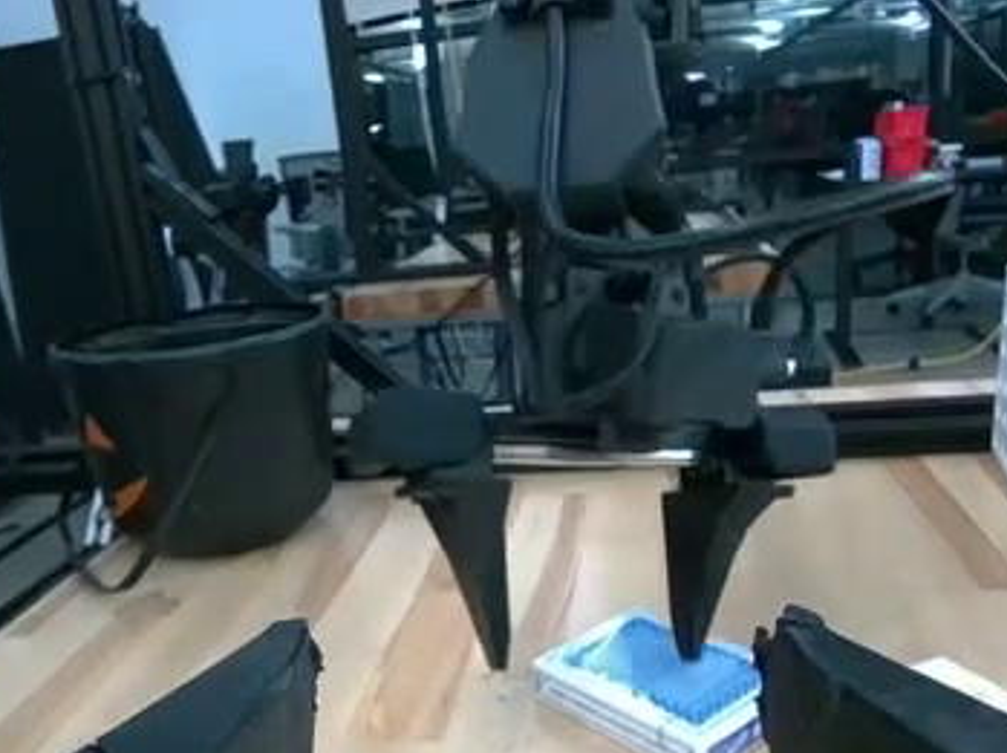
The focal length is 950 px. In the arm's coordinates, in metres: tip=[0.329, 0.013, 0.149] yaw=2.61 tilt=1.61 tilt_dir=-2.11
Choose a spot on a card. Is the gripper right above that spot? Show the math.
Card: pixel (659, 690)
Spot straight below the gripper: below the image
Offset right in the image ~ 0.049 m
Offset up in the image ~ 0.229 m
Image right, in the arm's axes = (cos(yaw), sin(yaw)) = (cos(2.61), sin(2.61)) = (-0.862, 0.507)
Image up, in the arm's axes = (-sin(yaw), cos(yaw)) = (-0.507, -0.862)
Move = offset right * image right + offset up * image up = 0.049 * (-0.862, 0.507) + 0.229 * (-0.507, -0.862) = (-0.158, -0.173) m
New position = tip + move = (0.329, 0.013) + (-0.158, -0.173) = (0.171, -0.160) m
Length of the move = sqrt((-0.158)**2 + (-0.173)**2) = 0.234 m
Lined up (within 0.02 m)? 0.234 >= 0.02, so no
